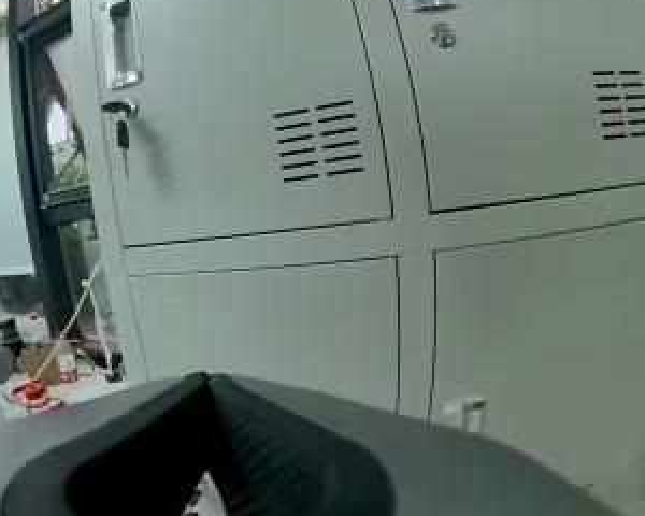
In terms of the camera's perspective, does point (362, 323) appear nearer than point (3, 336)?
Yes

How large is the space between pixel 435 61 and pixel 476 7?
6.9 cm

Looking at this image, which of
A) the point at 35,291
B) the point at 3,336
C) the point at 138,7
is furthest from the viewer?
the point at 35,291

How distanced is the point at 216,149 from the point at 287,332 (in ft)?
0.601

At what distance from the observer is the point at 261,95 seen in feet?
0.864

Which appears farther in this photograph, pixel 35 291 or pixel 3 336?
pixel 35 291

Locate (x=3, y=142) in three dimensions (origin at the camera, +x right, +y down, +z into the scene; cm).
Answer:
(-151.3, -53.9, 100.2)

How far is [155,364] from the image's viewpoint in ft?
1.067

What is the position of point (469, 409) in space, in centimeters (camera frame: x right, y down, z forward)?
(15.1, 14.8, 32.8)

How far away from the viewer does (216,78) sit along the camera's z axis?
258 mm

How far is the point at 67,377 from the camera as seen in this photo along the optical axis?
3.277 feet

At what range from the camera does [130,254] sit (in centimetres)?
29.6

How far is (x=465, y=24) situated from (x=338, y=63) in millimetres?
120

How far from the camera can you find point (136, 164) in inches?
10.80

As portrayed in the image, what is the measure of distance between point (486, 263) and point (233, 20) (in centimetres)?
31.4

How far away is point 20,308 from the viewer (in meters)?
1.234

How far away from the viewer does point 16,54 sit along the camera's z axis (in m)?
0.843

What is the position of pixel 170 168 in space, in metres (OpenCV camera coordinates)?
(-0.140, -0.084, 0.276)

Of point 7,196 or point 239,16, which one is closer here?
point 239,16

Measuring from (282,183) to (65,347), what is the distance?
126.4cm

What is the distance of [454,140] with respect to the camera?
0.899 feet

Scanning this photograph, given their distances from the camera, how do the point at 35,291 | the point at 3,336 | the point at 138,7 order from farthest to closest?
the point at 35,291 > the point at 3,336 > the point at 138,7

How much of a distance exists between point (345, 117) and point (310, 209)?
3.32 inches
